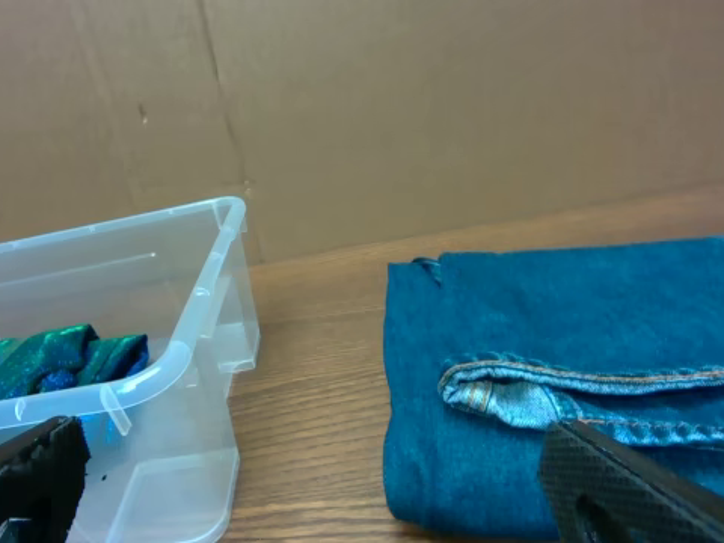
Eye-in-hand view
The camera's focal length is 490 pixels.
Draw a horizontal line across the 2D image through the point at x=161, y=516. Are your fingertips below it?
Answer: no
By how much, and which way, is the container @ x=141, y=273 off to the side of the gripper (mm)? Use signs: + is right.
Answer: -170
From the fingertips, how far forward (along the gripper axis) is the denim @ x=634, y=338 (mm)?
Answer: 192
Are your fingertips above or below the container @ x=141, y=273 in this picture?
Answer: below
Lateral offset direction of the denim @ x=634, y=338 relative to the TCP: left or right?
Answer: right
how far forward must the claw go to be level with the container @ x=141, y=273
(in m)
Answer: 0.360
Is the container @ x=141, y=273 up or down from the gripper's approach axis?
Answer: down
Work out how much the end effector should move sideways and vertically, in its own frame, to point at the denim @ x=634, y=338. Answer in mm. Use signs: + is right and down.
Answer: 203, 97
